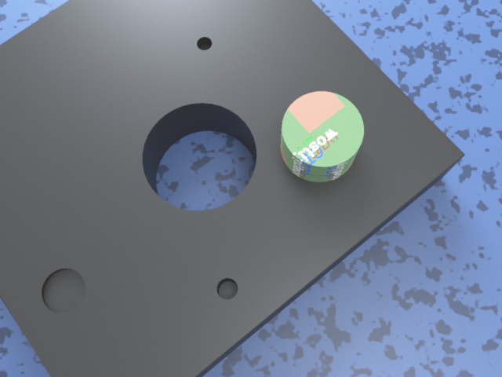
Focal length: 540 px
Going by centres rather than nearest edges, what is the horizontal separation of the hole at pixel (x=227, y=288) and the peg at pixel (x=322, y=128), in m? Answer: 0.079
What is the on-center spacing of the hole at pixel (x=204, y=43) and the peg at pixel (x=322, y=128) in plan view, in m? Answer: 0.080
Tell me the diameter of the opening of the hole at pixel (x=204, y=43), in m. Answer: 0.008
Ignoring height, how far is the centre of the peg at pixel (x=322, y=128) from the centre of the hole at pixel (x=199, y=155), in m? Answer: 0.057
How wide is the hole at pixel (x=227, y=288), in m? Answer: 0.009
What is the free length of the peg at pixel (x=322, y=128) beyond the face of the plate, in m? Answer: 0.022
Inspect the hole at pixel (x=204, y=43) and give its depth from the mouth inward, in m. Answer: 0.007
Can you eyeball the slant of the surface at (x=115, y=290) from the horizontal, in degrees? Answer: 0
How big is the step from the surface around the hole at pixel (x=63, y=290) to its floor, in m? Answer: 0.003
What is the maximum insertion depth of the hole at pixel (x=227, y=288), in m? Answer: 0.011
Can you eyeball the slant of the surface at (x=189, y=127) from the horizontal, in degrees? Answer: 90
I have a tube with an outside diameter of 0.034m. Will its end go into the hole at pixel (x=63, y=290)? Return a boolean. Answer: False
